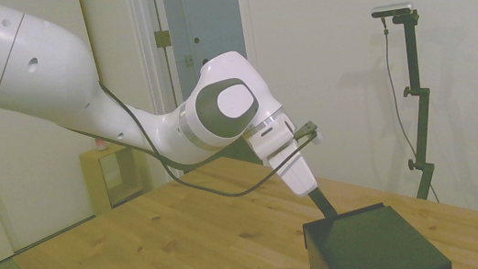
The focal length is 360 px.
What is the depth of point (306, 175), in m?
0.534
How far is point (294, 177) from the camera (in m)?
0.535
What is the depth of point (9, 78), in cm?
36.1
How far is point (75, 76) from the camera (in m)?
0.400
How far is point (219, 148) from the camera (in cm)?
54.0
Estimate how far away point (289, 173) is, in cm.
53.5
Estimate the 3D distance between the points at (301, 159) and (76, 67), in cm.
31.5
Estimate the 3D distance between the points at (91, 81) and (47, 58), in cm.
5.8
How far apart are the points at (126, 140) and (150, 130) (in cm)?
4.1
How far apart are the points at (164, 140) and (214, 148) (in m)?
0.088
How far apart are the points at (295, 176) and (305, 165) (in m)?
0.021
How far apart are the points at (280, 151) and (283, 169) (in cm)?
2.8
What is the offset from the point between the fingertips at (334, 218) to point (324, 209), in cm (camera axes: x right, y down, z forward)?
-2.0, -2.0, -1.5
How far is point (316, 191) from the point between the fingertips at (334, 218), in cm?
6.9
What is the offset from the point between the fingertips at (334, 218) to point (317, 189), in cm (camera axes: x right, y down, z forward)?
-3.2, -5.8, -2.5
